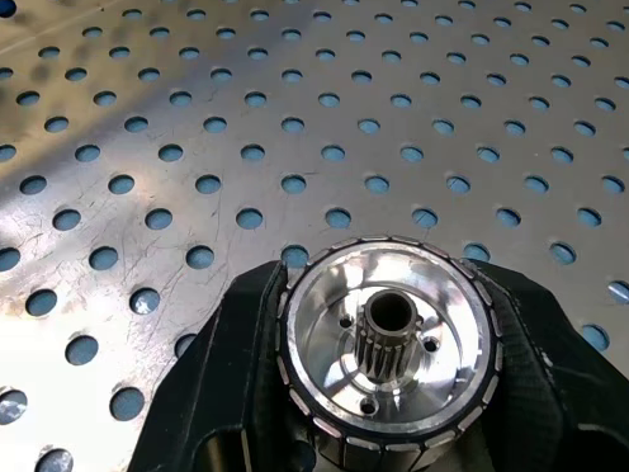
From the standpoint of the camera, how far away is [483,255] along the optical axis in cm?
12.1

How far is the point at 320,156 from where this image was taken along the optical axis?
0.443 feet

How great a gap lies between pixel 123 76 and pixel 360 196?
8.3 cm

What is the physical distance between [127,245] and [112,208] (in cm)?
1.2

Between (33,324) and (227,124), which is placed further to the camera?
(227,124)

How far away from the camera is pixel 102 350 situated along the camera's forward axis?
10.2 cm

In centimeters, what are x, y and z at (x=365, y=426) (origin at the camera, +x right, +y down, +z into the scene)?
(0.8, 2.8, 7.4)

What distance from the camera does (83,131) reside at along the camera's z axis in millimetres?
136

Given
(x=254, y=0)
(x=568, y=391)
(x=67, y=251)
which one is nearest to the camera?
(x=568, y=391)

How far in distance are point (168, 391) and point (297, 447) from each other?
0.035m

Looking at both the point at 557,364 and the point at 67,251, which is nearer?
the point at 557,364

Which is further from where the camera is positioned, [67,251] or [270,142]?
[270,142]

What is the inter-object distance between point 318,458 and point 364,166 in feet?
0.243

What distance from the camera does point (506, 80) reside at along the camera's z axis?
0.159 meters

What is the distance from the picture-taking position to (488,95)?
0.154 metres

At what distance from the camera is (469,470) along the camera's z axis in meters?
0.091

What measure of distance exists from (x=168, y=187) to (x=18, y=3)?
84 mm

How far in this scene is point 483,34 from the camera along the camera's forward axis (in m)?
0.173

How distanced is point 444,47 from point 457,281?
0.368 feet

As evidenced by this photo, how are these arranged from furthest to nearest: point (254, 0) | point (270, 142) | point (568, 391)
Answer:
1. point (254, 0)
2. point (270, 142)
3. point (568, 391)

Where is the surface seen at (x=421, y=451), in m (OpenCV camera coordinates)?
(0.016, 0.031, 0.073)

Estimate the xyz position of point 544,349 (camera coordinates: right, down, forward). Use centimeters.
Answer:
(3.2, 1.6, 6.9)

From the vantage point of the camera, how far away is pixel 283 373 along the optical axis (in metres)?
0.079
